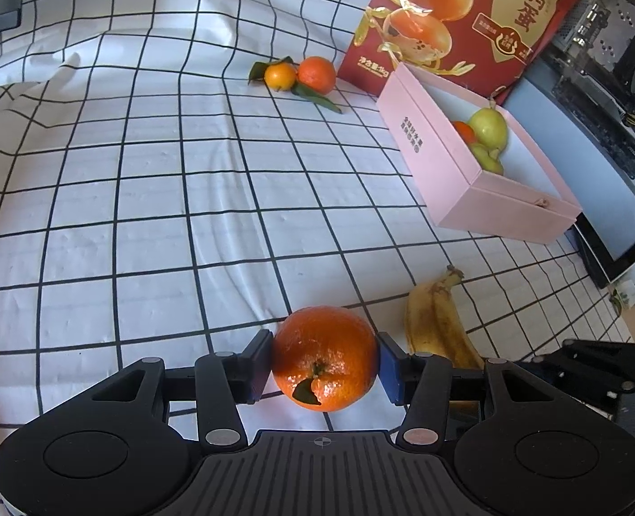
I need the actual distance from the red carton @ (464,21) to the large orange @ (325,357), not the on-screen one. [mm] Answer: 405 millimeters
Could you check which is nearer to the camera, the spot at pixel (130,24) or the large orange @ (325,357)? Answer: the large orange @ (325,357)
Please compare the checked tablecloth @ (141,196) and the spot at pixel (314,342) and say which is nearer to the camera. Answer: the spot at pixel (314,342)
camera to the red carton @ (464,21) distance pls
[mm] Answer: 299 millimeters
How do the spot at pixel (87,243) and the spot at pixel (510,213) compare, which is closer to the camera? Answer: the spot at pixel (87,243)
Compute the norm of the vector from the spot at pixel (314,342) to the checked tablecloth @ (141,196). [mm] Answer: 150 millimeters
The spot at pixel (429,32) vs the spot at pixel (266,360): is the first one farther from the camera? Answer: yes
